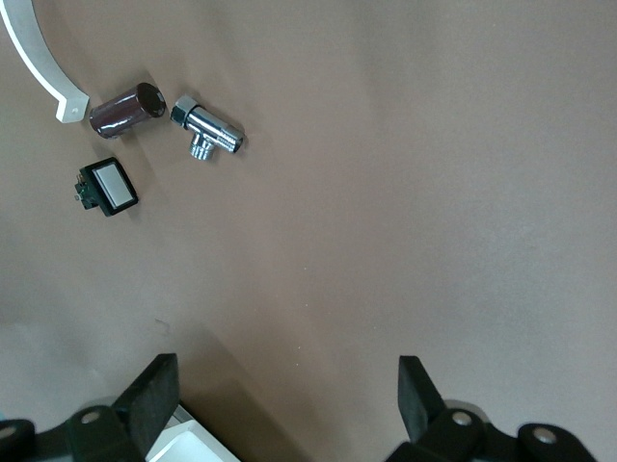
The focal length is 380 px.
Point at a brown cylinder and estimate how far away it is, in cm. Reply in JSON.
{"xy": [127, 109], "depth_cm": 30.1}
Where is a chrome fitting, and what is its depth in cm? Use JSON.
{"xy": [207, 126], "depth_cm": 29.8}
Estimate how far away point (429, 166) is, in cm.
27.7
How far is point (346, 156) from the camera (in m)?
0.292
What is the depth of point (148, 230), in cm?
39.1
